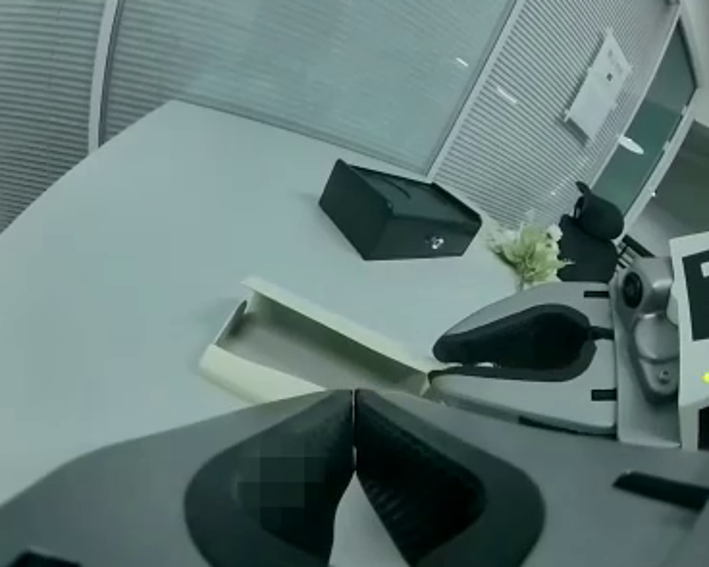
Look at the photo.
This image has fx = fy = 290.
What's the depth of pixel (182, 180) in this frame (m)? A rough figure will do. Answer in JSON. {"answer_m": 0.35}
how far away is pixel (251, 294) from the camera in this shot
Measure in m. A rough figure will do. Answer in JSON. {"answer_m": 0.25}
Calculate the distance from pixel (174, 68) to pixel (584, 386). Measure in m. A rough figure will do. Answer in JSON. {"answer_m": 0.98}
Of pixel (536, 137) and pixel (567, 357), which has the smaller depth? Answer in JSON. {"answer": "pixel (567, 357)"}
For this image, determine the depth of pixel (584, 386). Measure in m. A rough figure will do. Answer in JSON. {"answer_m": 0.12}
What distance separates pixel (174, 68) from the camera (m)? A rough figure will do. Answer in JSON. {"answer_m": 0.58}
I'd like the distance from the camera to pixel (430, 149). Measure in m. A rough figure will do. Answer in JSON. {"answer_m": 1.01}
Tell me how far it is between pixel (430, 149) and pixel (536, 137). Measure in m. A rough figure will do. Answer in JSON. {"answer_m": 0.59}
